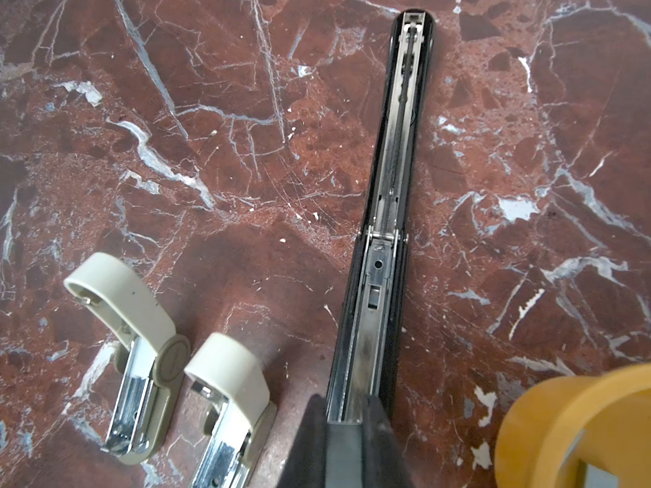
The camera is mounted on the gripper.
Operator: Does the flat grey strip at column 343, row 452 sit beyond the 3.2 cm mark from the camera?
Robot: yes
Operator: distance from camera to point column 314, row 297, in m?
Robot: Depth: 0.178 m.
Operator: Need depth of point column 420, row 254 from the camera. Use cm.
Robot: 17.2 cm, roughly.
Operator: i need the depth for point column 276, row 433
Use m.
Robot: It's 0.163 m away.
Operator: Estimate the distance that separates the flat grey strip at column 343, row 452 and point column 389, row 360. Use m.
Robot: Somewhere around 0.068 m.
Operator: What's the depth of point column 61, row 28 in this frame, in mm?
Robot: Somewhere near 286 mm.
